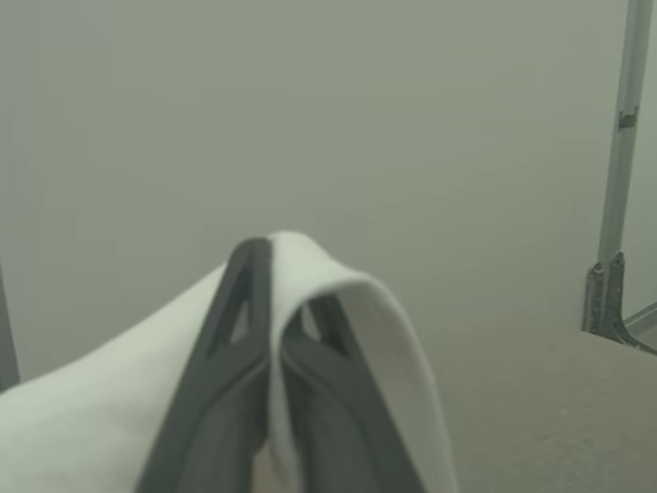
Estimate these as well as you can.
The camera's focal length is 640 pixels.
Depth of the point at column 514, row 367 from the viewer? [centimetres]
Around 62.8 centimetres.
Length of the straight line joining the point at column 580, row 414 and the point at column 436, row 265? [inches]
They're about 15.8 inches apart.
